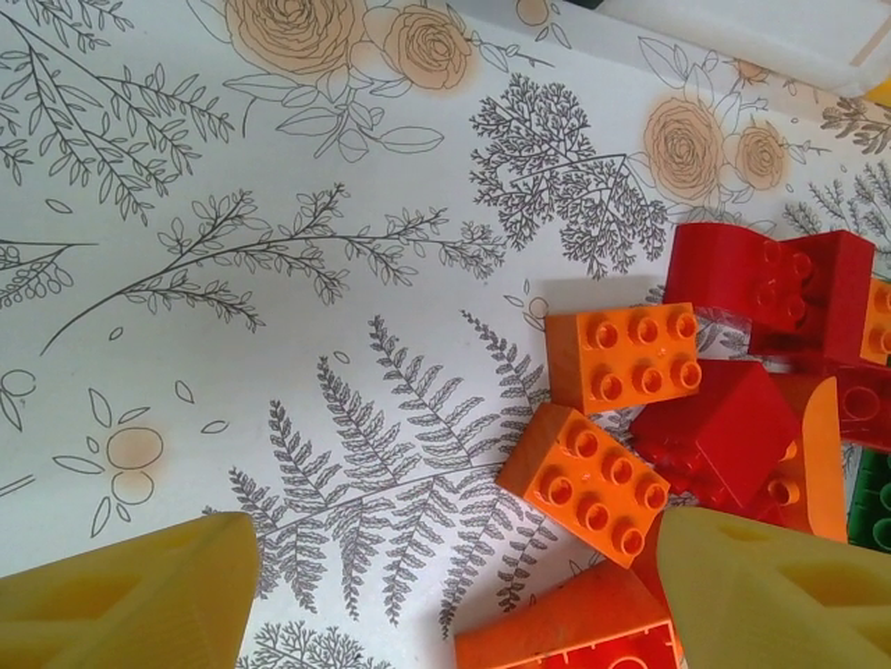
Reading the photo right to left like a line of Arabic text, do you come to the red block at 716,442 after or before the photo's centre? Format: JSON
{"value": "before"}
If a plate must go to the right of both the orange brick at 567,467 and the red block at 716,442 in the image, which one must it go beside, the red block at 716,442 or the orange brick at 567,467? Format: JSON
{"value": "the red block"}
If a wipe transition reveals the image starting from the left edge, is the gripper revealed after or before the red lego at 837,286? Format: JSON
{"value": "before"}
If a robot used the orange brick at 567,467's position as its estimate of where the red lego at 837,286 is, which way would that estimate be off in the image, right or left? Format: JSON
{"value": "left"}
